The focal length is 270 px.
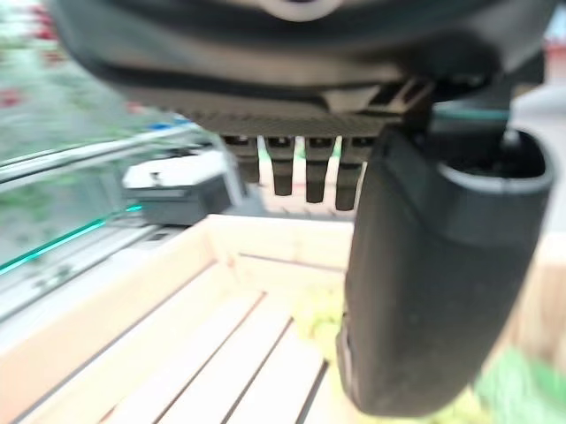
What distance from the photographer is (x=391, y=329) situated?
7.3cm

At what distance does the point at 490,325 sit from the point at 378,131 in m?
0.057

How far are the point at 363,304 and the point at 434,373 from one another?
0.092 feet

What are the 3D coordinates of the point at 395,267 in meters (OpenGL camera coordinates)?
(0.025, -0.011, -0.066)

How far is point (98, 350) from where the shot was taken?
0.260 m

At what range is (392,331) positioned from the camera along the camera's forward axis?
0.073m

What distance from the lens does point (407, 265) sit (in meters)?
0.064

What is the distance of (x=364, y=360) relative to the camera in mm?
87

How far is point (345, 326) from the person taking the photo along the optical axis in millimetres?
102

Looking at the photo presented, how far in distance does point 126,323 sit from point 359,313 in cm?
29.6

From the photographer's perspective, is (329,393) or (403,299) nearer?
(403,299)

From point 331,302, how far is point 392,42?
0.896 ft

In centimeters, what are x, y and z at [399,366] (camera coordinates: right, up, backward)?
(3.0, -4.2, -7.8)

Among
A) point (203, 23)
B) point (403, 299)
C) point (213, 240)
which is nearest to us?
point (203, 23)

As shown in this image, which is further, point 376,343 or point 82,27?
point 376,343

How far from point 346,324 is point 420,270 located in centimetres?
4.6

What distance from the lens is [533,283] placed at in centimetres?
21.3

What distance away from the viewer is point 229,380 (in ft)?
0.904

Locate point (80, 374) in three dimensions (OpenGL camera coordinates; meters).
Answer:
(-0.200, -0.141, -0.243)

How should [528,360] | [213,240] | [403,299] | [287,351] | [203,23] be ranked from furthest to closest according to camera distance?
[213,240]
[287,351]
[528,360]
[403,299]
[203,23]

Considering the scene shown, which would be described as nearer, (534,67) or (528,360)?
(534,67)

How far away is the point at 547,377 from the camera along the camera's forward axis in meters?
0.207

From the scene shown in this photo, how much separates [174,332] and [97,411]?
9.6cm
